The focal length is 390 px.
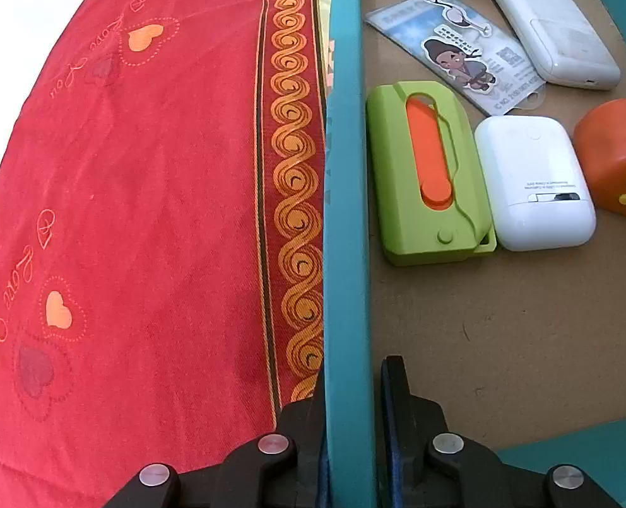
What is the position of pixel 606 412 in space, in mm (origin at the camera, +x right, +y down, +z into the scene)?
(111, 61, 108)

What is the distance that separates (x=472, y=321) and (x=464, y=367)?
0.017 m

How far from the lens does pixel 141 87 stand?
7.06 inches

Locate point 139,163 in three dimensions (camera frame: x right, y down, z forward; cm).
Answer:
(-8.1, -4.2, 16.4)

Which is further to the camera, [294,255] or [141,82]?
[141,82]

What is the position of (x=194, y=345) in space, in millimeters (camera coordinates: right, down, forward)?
(-45, 33, 138)

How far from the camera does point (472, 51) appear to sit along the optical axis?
0.521 ft

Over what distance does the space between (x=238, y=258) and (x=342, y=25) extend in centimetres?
9.0

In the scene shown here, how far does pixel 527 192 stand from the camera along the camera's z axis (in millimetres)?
117

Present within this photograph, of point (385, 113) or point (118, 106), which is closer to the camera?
point (385, 113)

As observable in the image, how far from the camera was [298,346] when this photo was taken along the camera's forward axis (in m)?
0.133

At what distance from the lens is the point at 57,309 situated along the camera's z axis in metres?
0.150

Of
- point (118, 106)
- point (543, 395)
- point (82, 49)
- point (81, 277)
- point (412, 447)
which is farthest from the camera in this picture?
point (82, 49)

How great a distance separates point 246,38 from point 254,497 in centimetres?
19.8

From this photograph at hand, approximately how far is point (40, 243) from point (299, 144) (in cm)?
13.8

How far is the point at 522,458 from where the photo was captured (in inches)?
4.05

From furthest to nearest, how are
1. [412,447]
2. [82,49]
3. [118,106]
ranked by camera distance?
[82,49], [118,106], [412,447]

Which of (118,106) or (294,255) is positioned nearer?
(294,255)

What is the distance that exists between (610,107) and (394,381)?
132 mm

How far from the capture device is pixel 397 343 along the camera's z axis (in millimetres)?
128

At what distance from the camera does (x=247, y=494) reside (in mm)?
63

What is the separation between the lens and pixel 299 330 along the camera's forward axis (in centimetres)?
13.4

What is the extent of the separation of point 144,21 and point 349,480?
26.2cm
